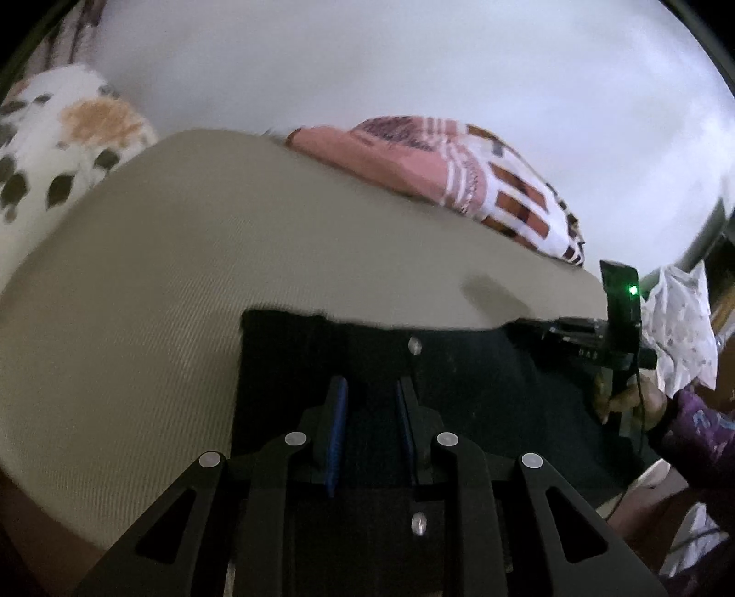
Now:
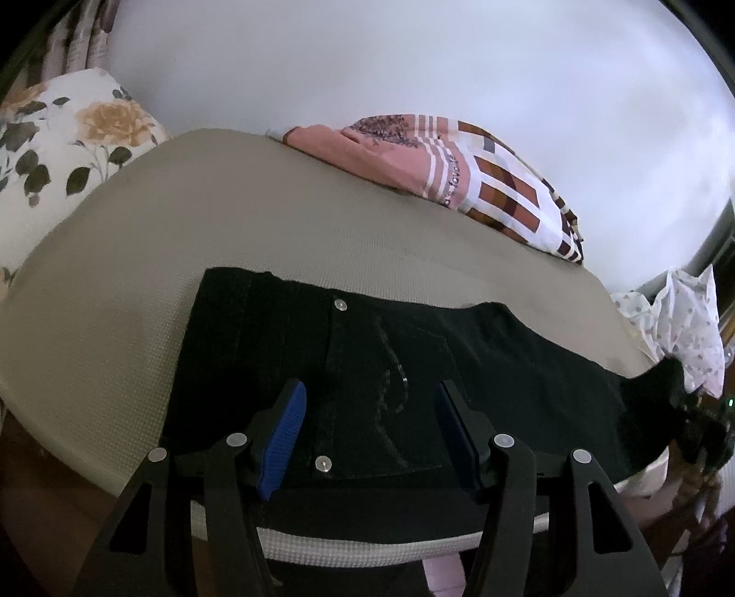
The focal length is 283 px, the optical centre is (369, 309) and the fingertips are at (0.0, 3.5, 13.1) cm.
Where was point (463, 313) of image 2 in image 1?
[504, 335]
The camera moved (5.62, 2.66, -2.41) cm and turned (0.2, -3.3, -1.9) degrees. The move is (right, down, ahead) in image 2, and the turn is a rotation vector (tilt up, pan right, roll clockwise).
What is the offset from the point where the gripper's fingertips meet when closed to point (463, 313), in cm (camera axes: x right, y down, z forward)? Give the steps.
Same point in image 1: (504, 335)
Lens distortion: too large to triangulate
Depth by eye ≈ 29.9 cm
Right of the camera ≈ 10.3 cm
Down from the camera ≈ 0.5 cm
Offset = (right, down, depth) − fingertips = (10.3, 0.5, 29.9) − (0.0, 3.5, 13.1) = (10.3, -3.0, 16.8) cm
Between the fingers? no
